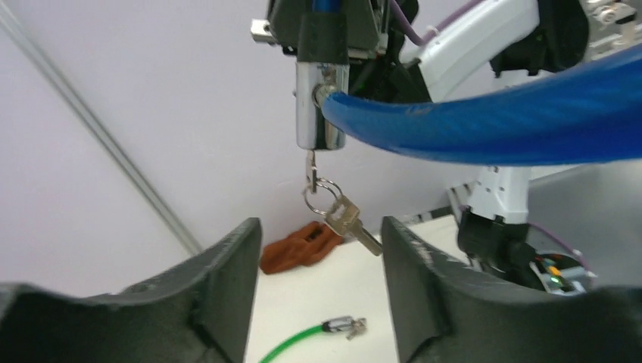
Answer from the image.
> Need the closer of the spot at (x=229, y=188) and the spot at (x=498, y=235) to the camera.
spot at (x=498, y=235)
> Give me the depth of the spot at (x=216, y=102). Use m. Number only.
0.745
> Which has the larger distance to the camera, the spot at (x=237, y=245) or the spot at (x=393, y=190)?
spot at (x=393, y=190)
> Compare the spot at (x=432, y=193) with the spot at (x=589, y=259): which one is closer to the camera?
spot at (x=589, y=259)
